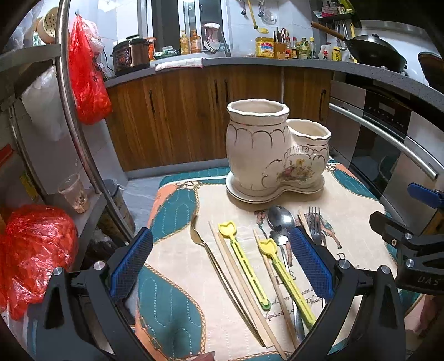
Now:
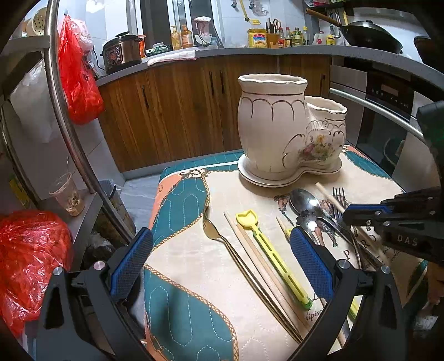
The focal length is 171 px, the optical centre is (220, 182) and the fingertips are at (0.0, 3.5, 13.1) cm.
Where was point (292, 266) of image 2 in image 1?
[259, 271]
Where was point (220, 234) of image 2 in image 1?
[202, 240]
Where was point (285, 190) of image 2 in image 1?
[264, 206]
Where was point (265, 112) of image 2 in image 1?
[246, 141]
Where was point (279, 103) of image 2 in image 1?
[259, 133]
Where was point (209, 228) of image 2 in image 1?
[194, 234]
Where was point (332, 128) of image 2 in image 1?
[312, 153]
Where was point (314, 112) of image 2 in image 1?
[296, 138]
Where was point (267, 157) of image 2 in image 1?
[248, 177]
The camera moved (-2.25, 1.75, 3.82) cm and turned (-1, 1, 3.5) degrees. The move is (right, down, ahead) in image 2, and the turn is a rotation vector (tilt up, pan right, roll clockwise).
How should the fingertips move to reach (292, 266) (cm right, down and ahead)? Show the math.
In image 1: (259, 271)
Lens distortion: too large to triangulate
Estimated depth ~ 14.9 cm
Right of the camera ~ 7.4 cm
Down from the camera ~ 8.6 cm
Offset = (right, down, depth) - fingertips = (7.4, 8.6, 14.9) - (0.0, 3.5, 13.1) = (7.4, 5.1, 1.8) cm
If I closed now, would that point be between the fingertips? no
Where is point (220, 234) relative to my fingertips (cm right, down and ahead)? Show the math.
In image 1: (202, 240)
Lens distortion: small
With the camera's turn undone = (202, 240) rotated by (1, -1, -3.5) degrees = (203, 238)
Parallax in x = 203 - 220 = -17 px
Pixels from centre = 203 - 220 = -17 px
Depth = (focal length * move right - pixels from centre * move ahead) / parallax = (171 * (-2.25) - (-17) * 3.82) / (-17) = (-384.75 - (-64.94)) / (-17) = -319.81 / (-17) = 18.8 cm
Right of the camera ~ 0.0 cm
Down from the camera ~ 5.9 cm
Offset = (right, down, depth) - fingertips = (0.0, 5.9, 18.8) - (0.0, 3.5, 13.1) = (0.0, 2.4, 5.7) cm
If I closed now, would that point be between the fingertips? no
